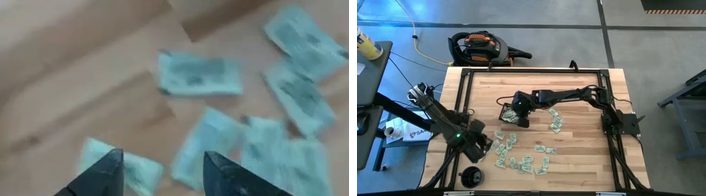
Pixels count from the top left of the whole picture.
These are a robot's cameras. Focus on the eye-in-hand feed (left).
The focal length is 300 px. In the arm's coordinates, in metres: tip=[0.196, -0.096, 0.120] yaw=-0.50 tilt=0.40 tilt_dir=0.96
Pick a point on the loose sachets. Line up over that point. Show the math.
Loose sachets: pixel (198, 73)
Where the gripper would land: (145, 147)
Offset right in the picture ≈ 0.043 m
Offset up in the picture ≈ 0.059 m
Picture right, in the arm's axes = (cos(yaw), sin(yaw)) = (cos(-0.50), sin(-0.50)) = (0.878, -0.479)
Picture up, in the arm's axes = (-sin(yaw), cos(yaw)) = (0.479, 0.878)
Move = offset right × picture right + offset up × picture up = 0.043 × (0.878, -0.479) + 0.059 × (0.479, 0.878) = (0.066, 0.031) m
Target = tip + move = (0.196, -0.096) + (0.066, 0.031) = (0.262, -0.065) m
Length of the move = √(0.066² + 0.031²) = 0.073 m
Lined up to begin with (within 0.02 m)? 0.073 ≥ 0.02, so no
